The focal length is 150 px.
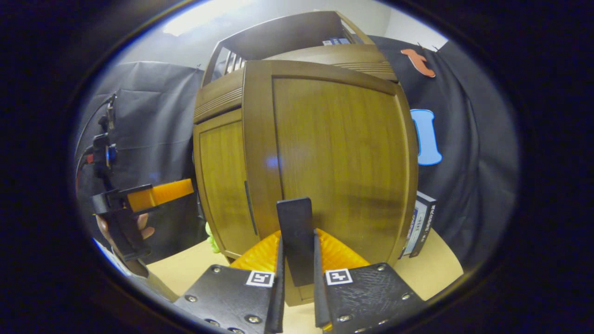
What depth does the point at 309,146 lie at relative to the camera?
15.3cm

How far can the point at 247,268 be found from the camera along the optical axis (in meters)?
0.076

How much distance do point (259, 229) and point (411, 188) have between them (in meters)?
0.218

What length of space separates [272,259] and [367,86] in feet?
0.795

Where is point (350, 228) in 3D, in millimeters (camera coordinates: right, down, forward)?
(67, 85, 170)

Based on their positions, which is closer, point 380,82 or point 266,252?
point 266,252

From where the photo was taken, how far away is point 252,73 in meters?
0.129

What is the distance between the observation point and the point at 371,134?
15.9cm

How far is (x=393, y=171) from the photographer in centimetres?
17.0

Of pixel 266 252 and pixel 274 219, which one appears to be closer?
pixel 266 252

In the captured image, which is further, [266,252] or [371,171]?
[371,171]

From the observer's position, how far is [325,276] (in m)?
0.065

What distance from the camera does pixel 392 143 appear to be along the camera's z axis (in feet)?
0.548

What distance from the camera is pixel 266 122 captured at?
141 mm

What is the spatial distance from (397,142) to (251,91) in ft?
0.645

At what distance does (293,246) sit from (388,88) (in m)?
0.259

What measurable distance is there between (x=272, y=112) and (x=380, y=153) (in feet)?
0.455

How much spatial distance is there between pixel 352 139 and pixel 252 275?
6.48 inches

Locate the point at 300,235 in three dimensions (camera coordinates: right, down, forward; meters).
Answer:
(0.002, 0.070, 0.129)

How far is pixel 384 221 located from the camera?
0.177 metres

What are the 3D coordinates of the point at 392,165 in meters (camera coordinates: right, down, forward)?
(0.126, -0.008, 0.169)
